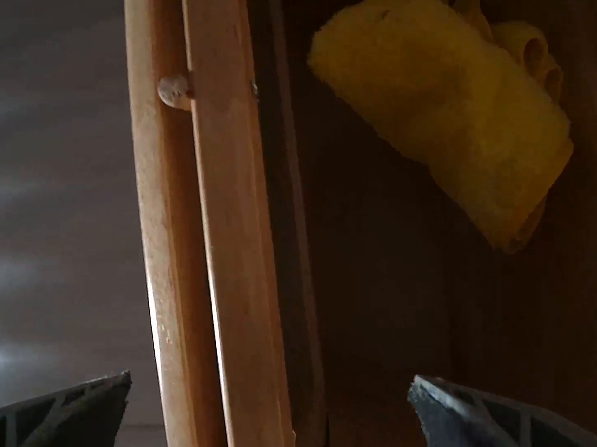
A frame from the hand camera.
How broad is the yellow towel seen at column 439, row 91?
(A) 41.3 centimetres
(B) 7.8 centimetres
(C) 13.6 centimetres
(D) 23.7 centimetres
B
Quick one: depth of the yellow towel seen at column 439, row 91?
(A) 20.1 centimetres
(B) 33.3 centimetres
A
